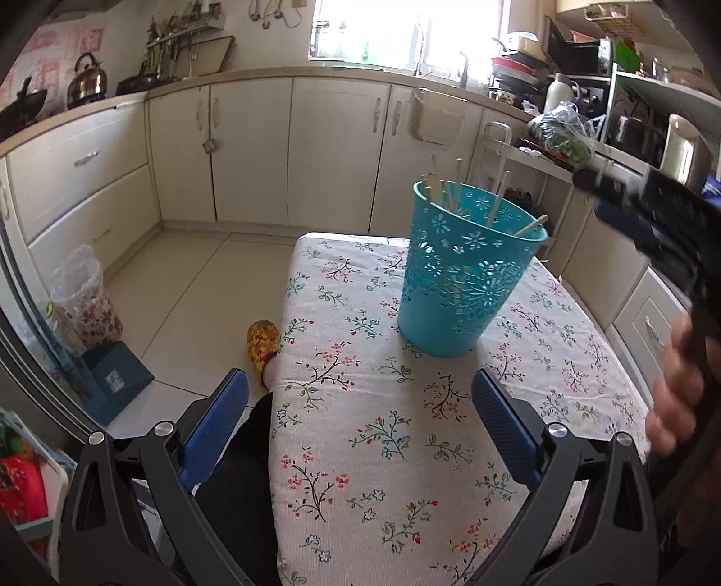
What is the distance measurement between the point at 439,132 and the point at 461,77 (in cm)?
67.2

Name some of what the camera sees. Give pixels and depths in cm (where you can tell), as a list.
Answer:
- lined bin [86, 298]
- teal perforated basket [469, 275]: 21.7 cm
- floral tablecloth [406, 428]: 22.2 cm

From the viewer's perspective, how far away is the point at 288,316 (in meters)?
0.311

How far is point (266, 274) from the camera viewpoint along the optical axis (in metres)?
1.047

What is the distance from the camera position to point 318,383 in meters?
0.246

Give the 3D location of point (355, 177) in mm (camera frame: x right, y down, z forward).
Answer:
(-14, -471, 1065)

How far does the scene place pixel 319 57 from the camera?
1125 millimetres

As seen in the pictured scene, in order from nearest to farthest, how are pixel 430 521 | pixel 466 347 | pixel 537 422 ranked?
pixel 537 422, pixel 430 521, pixel 466 347

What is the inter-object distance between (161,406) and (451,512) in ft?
2.444

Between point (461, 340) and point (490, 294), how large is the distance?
2.63 inches

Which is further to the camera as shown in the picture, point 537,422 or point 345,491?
point 345,491

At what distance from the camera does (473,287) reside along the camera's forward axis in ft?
0.732

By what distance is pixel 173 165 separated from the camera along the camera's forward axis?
39.31 inches

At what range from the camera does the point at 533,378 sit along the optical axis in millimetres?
276

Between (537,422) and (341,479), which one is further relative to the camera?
(341,479)

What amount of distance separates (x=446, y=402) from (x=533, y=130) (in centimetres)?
102.6

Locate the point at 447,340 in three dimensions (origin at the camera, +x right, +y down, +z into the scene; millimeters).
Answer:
(91, 48, 273)

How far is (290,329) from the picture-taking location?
295 millimetres
